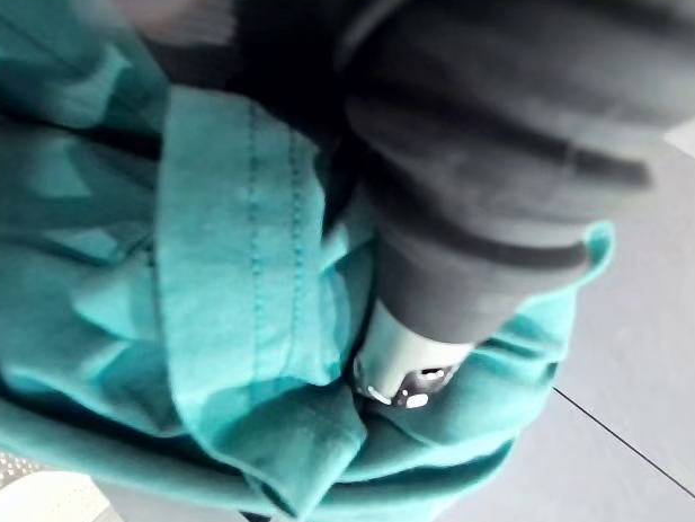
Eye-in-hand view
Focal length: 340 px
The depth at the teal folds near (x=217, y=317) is 7.7 cm.
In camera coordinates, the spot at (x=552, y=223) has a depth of 6.1 cm.
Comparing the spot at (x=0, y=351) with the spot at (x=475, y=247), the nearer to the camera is the spot at (x=475, y=247).
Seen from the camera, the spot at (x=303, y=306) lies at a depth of 7.9 cm.
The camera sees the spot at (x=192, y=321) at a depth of 7.6 cm.
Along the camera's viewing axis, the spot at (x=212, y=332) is 7.7 cm out.
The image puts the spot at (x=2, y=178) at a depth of 9.3 cm.
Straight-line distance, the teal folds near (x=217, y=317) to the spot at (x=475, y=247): 5.7 cm.
